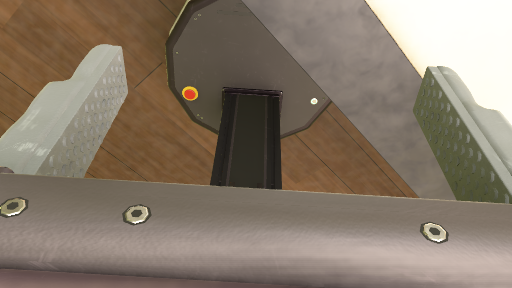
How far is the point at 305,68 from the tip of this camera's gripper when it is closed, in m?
0.45

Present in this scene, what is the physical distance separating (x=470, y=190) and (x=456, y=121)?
0.02m

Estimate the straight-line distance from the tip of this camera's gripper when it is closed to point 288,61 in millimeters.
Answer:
1076

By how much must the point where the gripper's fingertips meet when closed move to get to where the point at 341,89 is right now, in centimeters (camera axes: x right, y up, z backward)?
(11.8, 5.5, -46.1)

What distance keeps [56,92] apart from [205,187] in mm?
72

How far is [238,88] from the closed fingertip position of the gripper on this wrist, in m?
1.11

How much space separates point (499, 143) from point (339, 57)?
493 millimetres

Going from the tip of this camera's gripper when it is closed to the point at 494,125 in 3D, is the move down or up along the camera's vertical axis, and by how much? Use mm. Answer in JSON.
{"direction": "down", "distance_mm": 19}

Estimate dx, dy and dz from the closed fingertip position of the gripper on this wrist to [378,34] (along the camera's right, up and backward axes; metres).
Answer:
(0.157, 0.122, -0.409)

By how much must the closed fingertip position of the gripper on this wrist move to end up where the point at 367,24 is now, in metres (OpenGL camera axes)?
(0.140, 0.133, -0.401)

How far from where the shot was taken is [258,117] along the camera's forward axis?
45.92 inches

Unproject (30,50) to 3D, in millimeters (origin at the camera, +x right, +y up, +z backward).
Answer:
(-792, 328, -1502)

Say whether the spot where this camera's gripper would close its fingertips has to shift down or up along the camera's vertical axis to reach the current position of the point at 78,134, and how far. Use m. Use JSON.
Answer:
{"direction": "down", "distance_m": 0.022}

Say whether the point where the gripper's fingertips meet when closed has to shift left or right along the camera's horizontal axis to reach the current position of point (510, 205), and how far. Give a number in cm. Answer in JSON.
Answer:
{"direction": "right", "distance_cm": 4.1}

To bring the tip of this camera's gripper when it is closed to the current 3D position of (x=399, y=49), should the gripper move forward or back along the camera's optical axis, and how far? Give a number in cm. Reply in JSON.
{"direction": "forward", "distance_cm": 42.1}

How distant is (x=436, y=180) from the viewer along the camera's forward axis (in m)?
0.72

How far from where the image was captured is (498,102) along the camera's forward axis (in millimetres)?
656

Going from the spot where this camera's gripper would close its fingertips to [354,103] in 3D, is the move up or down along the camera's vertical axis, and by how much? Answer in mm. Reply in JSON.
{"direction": "up", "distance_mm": 36}

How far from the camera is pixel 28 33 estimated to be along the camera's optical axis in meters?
1.46

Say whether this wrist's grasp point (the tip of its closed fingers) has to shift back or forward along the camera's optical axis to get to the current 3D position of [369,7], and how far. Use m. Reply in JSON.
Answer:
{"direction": "forward", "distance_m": 0.388}
